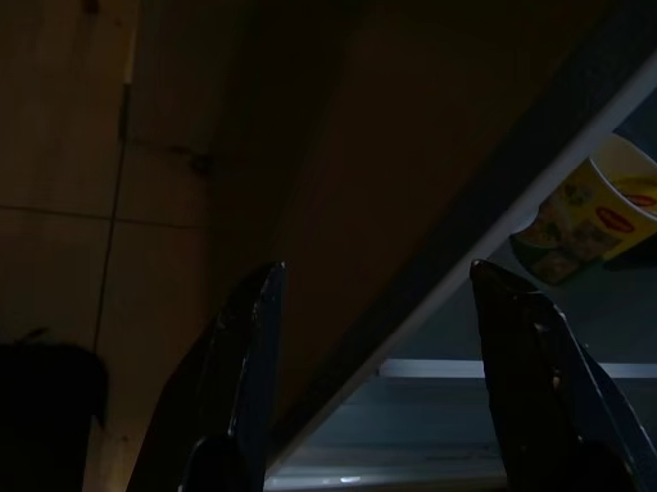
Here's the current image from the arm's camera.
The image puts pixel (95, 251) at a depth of 77.3 centimetres.
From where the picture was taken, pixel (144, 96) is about 81.4 centimetres away.
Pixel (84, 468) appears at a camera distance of 57.0 centimetres.
